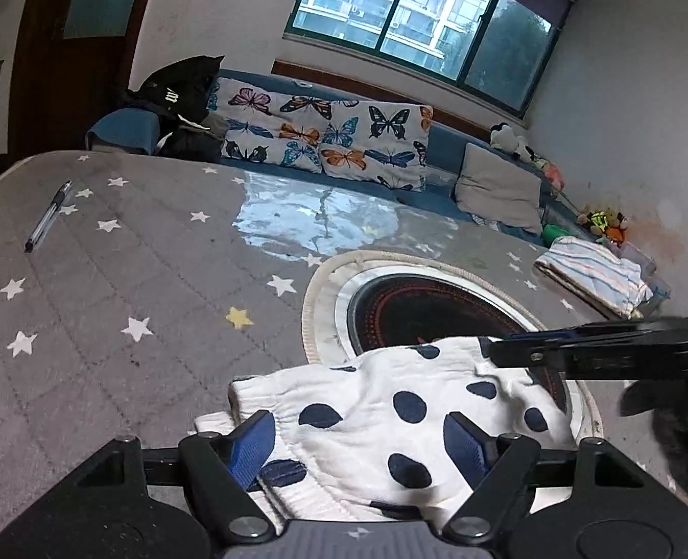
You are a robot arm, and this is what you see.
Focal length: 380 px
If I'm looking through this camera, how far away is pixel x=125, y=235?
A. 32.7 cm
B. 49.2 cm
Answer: A
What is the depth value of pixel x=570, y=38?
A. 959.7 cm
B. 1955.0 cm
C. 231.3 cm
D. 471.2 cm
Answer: C
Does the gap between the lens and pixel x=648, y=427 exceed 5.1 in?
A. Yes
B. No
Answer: A
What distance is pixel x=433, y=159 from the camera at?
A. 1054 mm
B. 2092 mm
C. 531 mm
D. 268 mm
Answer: B
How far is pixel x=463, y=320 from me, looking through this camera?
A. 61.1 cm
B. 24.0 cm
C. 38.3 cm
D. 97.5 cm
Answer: C
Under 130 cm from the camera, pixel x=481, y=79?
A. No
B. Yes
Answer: A
